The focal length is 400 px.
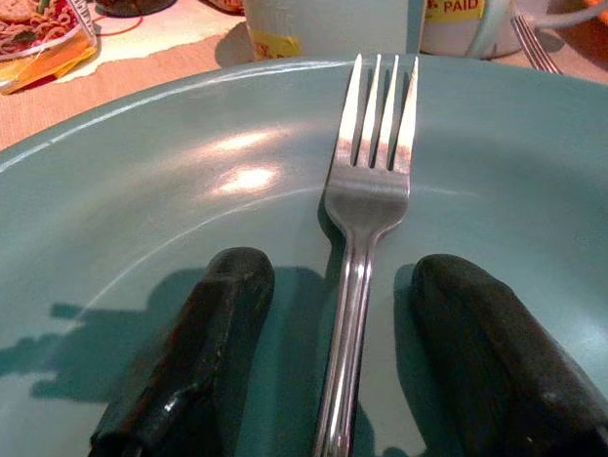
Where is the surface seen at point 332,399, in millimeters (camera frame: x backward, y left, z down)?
(-81, -6, 35)

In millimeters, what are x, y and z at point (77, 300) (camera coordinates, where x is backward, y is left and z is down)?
(-107, 61, 19)

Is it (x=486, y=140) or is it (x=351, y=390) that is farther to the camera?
(x=486, y=140)

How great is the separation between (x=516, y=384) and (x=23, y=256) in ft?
0.38

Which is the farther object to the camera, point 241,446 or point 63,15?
point 63,15

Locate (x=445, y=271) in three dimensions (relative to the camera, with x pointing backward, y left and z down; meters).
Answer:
(-0.087, -0.031, 0.010)

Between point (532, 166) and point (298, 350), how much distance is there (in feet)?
0.27

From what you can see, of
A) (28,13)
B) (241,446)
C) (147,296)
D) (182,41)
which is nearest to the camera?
(241,446)

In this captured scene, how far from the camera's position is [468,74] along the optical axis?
124 millimetres

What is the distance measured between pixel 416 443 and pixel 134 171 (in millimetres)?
103

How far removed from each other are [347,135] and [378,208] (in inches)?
1.11

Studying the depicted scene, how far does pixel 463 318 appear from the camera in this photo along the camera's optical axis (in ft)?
0.24

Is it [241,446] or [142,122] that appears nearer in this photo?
[241,446]

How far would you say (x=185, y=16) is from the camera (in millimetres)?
260

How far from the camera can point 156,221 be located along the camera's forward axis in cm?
11.9

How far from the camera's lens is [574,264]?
0.332 feet

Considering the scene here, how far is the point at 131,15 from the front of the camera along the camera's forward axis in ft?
0.85

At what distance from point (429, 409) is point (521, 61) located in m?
0.16

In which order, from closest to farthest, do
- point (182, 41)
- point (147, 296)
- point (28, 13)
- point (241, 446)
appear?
point (241, 446)
point (147, 296)
point (28, 13)
point (182, 41)

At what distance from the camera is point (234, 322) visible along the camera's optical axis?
0.233 ft

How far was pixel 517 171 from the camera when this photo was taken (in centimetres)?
11.3

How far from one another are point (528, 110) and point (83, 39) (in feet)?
0.71

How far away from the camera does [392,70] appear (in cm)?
12.9
